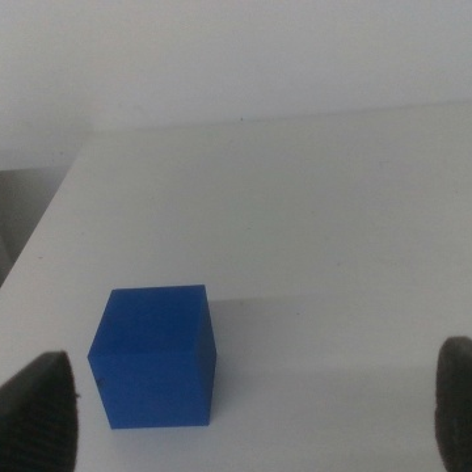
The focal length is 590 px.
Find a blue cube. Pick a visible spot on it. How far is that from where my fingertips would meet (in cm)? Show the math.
Where the fingertips would meet: pixel (262, 390), depth ≈ 11.9 cm
Blue cube: pixel (154, 348), depth ≈ 25.3 cm
Ahead = object depth - fingertip depth = 25.3 - 11.9 = 13.4 cm
Right of the fingertips ≈ -4.2 cm
Down from the fingertips ≈ 1.7 cm
Distance = √(ahead² + right² + down²) = √(13.4² + (-4.2)² + 1.7²) = 14.1 cm
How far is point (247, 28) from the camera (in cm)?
55.7
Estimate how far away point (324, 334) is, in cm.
32.9
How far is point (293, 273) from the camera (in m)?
0.379
